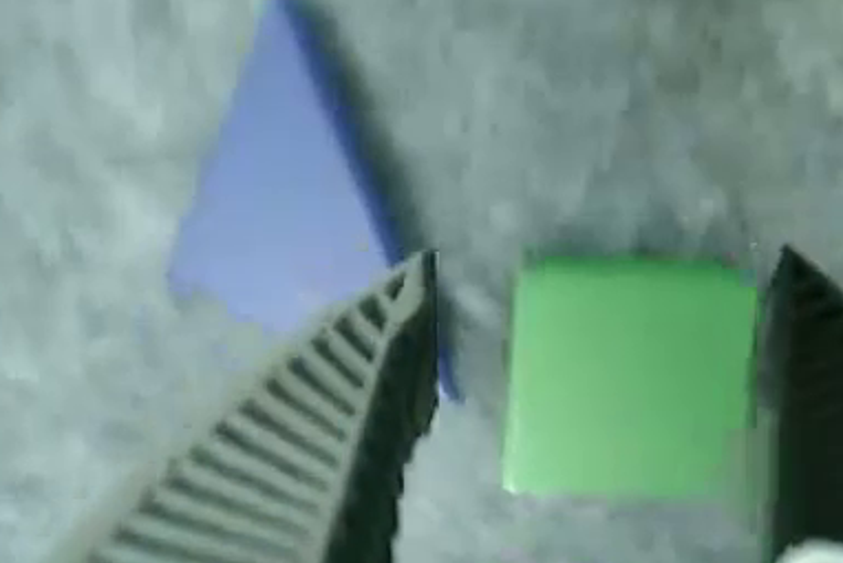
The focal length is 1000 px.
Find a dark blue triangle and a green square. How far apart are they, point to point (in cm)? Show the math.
Dark blue triangle: pixel (292, 179), depth ~ 13.8 cm
Green square: pixel (632, 374), depth ~ 13.8 cm
Difference across the image ~ 5.4 cm
Depth difference = 13.8 - 13.8 = 0.0 cm
Distance = sqrt(difference across the image**2 + depth difference**2) = sqrt(5.4**2 + 0.0**2) = 5.4 cm
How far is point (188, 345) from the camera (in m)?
0.151
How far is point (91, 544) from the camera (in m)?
0.078
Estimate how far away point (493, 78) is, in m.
0.141
